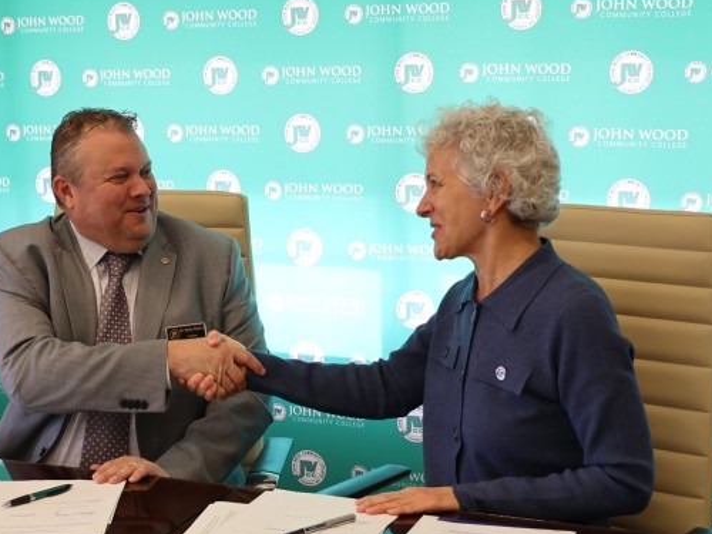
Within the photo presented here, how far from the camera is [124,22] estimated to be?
408cm

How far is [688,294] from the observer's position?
2331 mm

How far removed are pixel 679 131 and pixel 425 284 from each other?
3.27ft

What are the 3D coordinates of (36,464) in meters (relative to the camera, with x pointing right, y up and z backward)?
(-0.61, -0.38, -2.09)

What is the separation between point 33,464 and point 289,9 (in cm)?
225

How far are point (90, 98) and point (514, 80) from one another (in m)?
1.63

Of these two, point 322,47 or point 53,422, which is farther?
point 322,47

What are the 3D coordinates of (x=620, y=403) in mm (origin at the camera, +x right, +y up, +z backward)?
(471, -244, -1954)

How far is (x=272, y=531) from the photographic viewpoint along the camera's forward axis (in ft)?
5.63

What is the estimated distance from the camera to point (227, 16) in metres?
3.96

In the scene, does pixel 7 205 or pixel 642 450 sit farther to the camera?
pixel 7 205

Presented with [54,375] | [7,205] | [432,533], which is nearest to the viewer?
[432,533]

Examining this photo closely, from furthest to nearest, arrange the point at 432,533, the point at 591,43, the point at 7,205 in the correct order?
1. the point at 7,205
2. the point at 591,43
3. the point at 432,533

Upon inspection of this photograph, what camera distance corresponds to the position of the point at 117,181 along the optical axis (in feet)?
8.20

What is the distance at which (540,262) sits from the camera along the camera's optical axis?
7.05 feet

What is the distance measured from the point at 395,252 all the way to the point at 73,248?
4.98ft

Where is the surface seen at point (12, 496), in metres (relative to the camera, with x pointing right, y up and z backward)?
(-0.60, -0.40, -1.90)

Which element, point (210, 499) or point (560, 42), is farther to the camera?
point (560, 42)

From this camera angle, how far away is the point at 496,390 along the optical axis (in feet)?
6.88

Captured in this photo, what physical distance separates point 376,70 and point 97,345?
1.76 m

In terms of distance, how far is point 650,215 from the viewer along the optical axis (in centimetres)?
239

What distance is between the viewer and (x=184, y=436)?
2.54 meters

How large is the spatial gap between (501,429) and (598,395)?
0.73 ft
